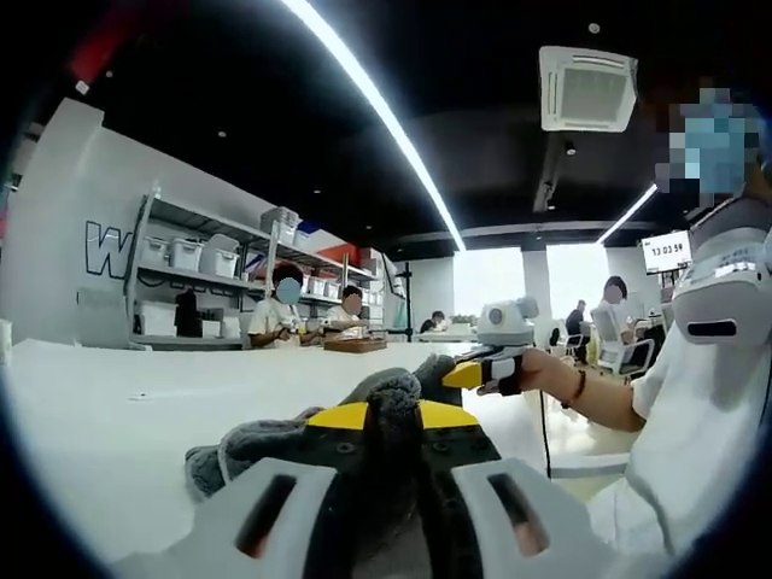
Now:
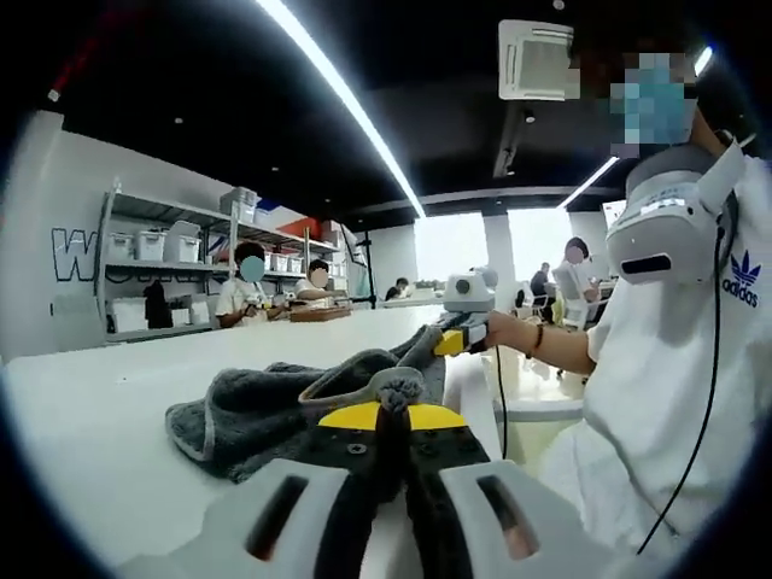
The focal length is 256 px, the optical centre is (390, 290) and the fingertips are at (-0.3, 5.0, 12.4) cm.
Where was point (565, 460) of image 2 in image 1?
[605, 522]
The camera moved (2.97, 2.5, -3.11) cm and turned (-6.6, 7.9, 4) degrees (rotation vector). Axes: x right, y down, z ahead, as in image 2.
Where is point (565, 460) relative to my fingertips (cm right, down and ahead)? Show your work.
Match in image 1: (605, 522)
Lens distortion: too large to triangulate
Depth by eye ≈ 19.2 cm
Right of the camera ≈ 20.1 cm
Down from the camera ≈ 19.6 cm
From the fingertips = (right, down, depth) - fingertips = (20.1, 19.6, 19.2) - (-0.3, 5.0, 12.4) = (20.4, 14.6, 6.8) cm
Between the fingers? no
